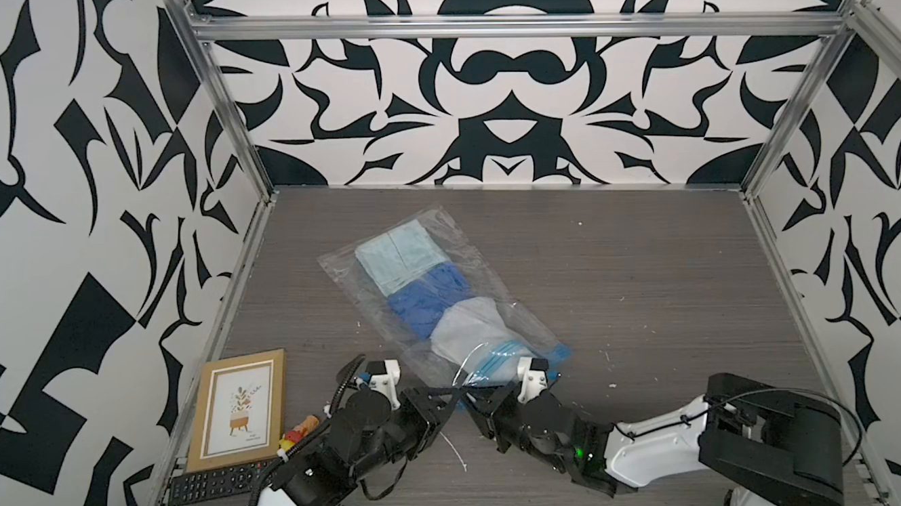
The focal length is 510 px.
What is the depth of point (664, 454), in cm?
54.5
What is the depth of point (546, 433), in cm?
63.4
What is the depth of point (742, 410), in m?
0.524
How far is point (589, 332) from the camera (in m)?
0.995
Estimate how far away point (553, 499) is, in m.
0.804
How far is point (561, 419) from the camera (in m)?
0.642
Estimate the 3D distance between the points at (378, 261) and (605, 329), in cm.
47.5
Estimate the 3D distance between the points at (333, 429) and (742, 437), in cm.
45.0
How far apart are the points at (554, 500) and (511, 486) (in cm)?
7.0
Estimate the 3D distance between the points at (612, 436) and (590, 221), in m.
0.616
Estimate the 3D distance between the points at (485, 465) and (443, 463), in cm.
6.9
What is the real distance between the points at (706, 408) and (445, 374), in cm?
42.8
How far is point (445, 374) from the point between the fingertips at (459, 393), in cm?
3.8
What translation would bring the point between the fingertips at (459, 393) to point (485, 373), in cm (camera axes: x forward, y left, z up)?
0.9, -4.0, 3.0
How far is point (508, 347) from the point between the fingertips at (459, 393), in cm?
10.7
